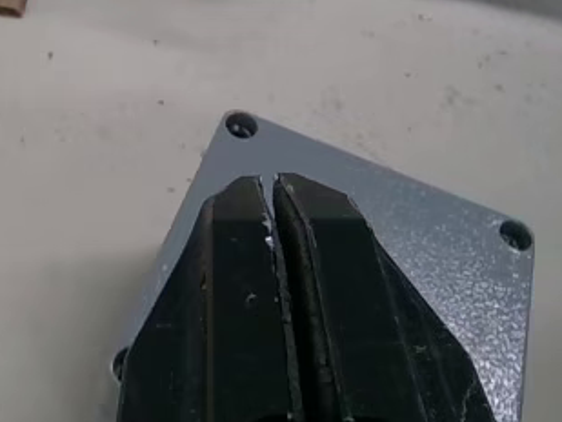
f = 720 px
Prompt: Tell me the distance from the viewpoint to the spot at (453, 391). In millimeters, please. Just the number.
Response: 66

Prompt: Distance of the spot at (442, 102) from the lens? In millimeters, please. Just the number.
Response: 266

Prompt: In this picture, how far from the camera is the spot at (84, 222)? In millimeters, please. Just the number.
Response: 204

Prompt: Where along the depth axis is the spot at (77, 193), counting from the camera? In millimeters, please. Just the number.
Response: 209

